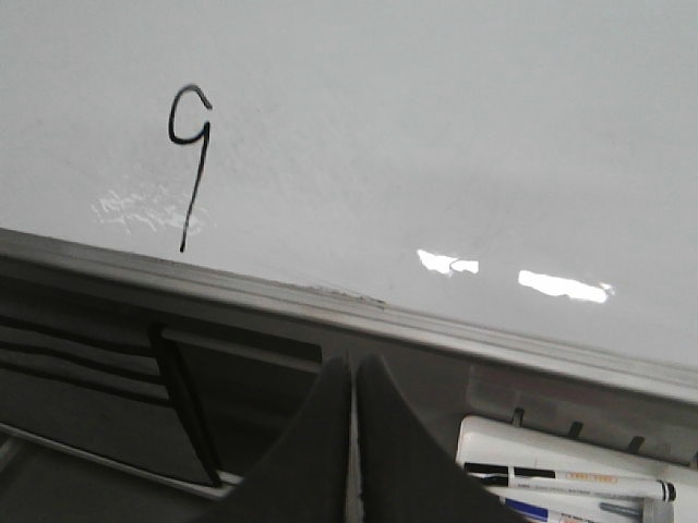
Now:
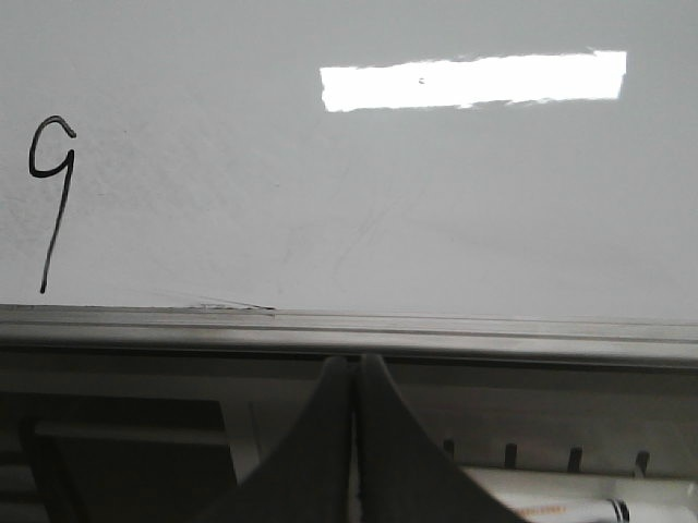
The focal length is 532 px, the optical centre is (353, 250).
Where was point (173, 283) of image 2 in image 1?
[296, 264]
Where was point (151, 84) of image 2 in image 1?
[282, 61]
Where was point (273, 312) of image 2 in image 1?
[383, 305]
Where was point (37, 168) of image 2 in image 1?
[176, 135]
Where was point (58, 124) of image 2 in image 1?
[195, 94]
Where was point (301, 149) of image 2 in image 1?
[425, 152]
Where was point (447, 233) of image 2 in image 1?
[560, 259]
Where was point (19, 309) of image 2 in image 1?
[163, 264]
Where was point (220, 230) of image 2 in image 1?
[341, 221]
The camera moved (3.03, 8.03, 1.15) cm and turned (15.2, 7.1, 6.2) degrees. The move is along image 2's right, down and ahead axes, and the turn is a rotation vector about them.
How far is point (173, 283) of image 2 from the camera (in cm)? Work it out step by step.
Match in image 1: (296, 264)
Lens distortion: small
Corrected for the turn = (296, 264) rotated by (-15.2, -7.1, -6.2) degrees = (234, 422)
Parallax in y = 422 - 283 = 139 px
Pixels from centre = 422 - 250 = 172 px
Depth = (focal length * move down - pixels from centre * move ahead) / parallax = (532 * 8.03 - 172 * 1.15) / 139 = (4271.96 - 197.8) / 139 = 4074.16 / 139 = 29.3 cm
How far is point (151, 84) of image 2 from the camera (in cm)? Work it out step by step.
Match in image 1: (282, 61)
Lens distortion: small
Corrected for the turn = (282, 61) rotated by (-15.2, -7.1, -6.2) degrees = (207, 218)
Parallax in y = 218 - 84 = 134 px
Pixels from centre = 218 - 250 = -32 px
Depth = (focal length * move down - pixels from centre * move ahead) / parallax = (532 * 8.03 - (-32) * 1.15) / 134 = (4271.96 - (-36.8)) / 134 = 4308.76 / 134 = 32.2 cm
